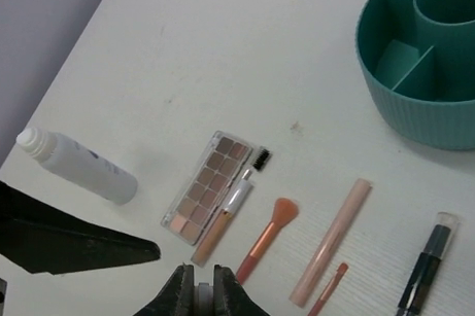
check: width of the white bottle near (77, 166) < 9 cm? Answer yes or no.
Yes.
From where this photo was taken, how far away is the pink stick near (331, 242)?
37.2 cm.
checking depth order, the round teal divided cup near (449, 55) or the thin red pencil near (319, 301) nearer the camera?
The round teal divided cup.
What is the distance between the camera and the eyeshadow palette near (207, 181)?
46.8 cm.
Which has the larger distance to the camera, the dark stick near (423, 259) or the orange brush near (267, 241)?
The orange brush.
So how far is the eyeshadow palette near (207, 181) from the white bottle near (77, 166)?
14.7 cm.
